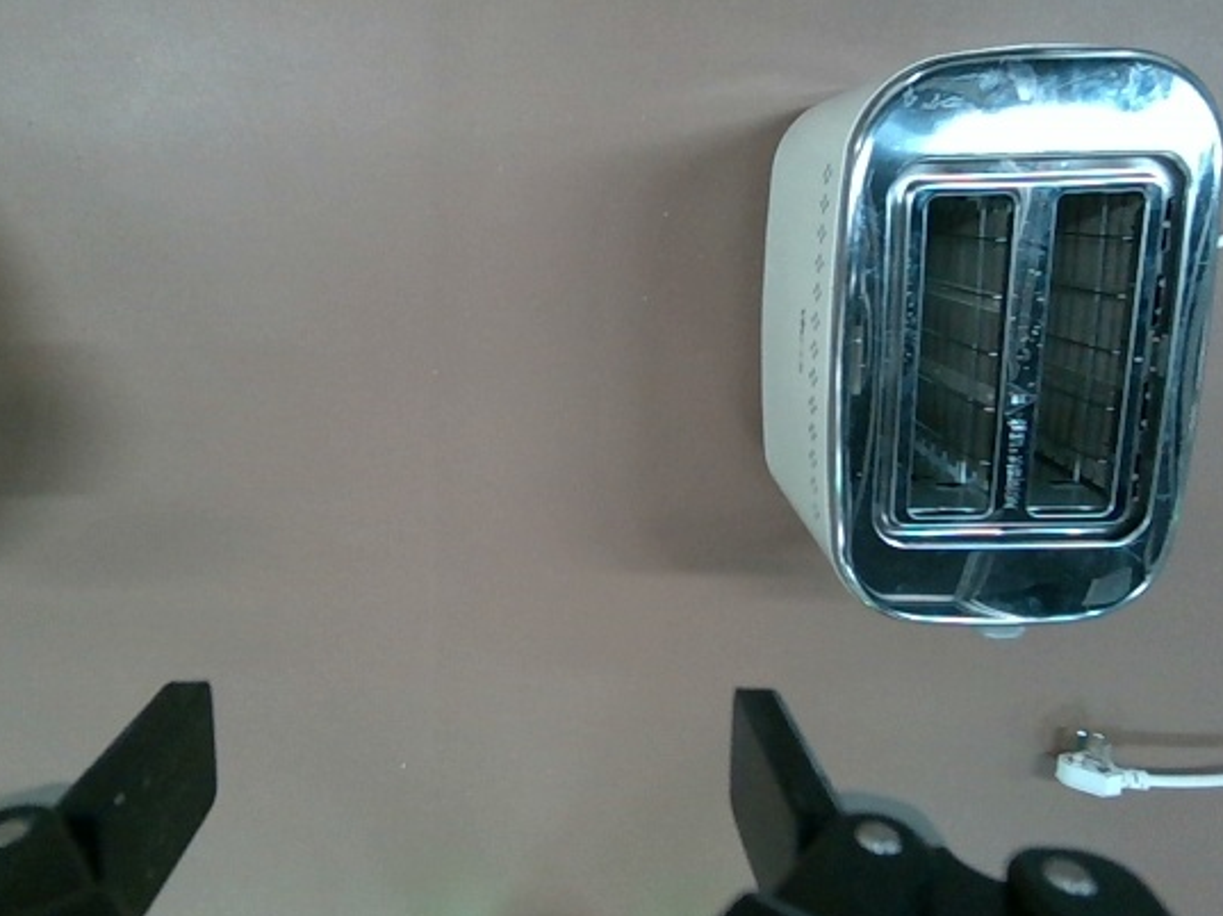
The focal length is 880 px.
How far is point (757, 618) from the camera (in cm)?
59.7
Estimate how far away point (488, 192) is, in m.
0.548
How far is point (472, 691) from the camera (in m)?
0.616
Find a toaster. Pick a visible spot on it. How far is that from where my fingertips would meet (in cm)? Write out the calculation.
Where the fingertips would meet: at (480, 707), depth ≈ 16.4 cm
Toaster: at (985, 301), depth ≈ 39.5 cm
Forward = object depth - fingertip depth = 39.5 - 16.4 = 23.1 cm
Right of the fingertips ≈ 21.2 cm
Down from the fingertips ≈ -9.8 cm
Straight-line distance = √(forward² + right² + down²) = √(23.1² + 21.2² + (-9.8)²) = 32.8 cm
